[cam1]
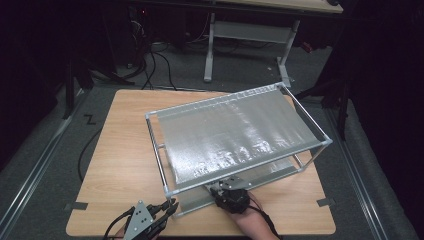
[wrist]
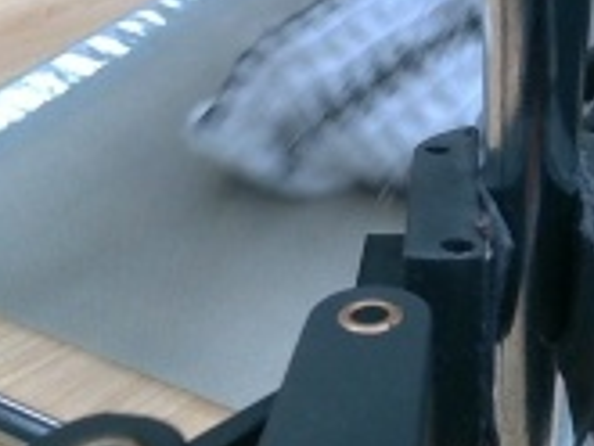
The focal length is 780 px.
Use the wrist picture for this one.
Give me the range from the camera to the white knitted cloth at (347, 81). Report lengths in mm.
256
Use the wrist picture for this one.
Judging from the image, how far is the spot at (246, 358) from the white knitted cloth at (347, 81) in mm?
94
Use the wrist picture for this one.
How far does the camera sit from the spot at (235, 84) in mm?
271
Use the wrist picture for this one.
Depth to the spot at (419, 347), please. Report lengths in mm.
68
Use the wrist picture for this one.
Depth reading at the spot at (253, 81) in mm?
265
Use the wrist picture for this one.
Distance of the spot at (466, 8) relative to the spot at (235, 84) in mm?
85
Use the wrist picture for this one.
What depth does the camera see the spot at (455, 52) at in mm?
257
